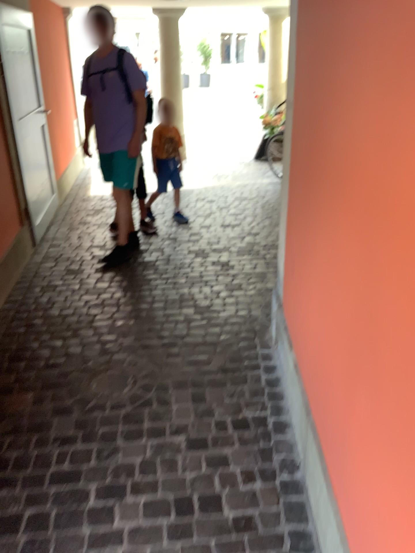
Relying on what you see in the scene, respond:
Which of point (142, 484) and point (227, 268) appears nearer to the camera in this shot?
point (142, 484)

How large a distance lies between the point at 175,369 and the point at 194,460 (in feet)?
2.00

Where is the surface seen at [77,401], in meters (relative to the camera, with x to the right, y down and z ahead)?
(-0.60, 0.61, 2.15)

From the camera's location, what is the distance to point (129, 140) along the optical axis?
338 cm

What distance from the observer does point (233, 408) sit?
6.95ft

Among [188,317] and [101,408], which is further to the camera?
[188,317]

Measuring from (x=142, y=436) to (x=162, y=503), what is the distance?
345 millimetres

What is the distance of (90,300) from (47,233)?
1.46 m

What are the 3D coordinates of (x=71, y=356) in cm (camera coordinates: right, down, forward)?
(-73, 46, 249)

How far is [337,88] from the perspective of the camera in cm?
125

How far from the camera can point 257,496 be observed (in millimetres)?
1687

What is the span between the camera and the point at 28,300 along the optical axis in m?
3.11

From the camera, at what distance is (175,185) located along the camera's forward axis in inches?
180

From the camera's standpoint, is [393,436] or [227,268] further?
[227,268]

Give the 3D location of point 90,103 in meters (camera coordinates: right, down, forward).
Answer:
(-0.84, -1.21, 3.36)

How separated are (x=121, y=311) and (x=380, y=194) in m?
2.26

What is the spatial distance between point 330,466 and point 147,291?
206 centimetres

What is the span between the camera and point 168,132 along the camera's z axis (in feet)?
14.6

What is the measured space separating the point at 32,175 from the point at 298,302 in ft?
10.5

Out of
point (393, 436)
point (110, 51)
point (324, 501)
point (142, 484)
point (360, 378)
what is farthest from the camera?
point (110, 51)

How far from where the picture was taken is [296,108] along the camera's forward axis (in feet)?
5.89

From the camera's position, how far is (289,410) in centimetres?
193

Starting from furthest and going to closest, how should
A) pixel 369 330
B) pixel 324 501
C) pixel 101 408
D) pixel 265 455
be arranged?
1. pixel 101 408
2. pixel 265 455
3. pixel 324 501
4. pixel 369 330
